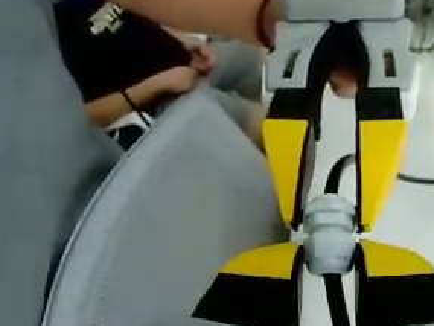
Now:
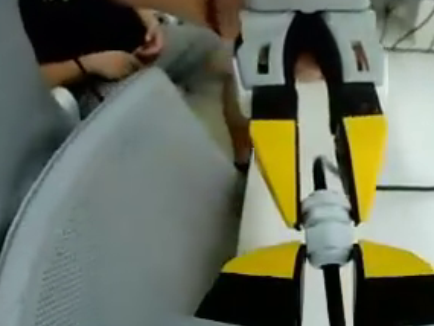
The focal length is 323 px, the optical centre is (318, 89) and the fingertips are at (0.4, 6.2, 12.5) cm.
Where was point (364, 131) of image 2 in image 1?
[379, 136]
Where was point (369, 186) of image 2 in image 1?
[380, 190]
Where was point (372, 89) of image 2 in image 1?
[396, 93]
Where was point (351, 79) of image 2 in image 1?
[376, 86]
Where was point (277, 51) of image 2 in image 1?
[305, 57]
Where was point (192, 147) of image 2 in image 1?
[239, 164]
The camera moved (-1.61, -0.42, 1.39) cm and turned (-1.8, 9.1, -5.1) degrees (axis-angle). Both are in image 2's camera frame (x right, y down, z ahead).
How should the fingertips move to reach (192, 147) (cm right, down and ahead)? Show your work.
Match in image 1: (239, 164)
Lens distortion: too large to triangulate
Depth ≈ 32.9 cm
Right of the camera ≈ -13.7 cm
Down from the camera ≈ 6.3 cm
Offset = (right, down, depth) - fingertips = (-13.7, 6.3, 32.9) - (0.4, 6.2, 12.5) = (-14.1, 0.1, 20.4) cm
Between the fingers? no
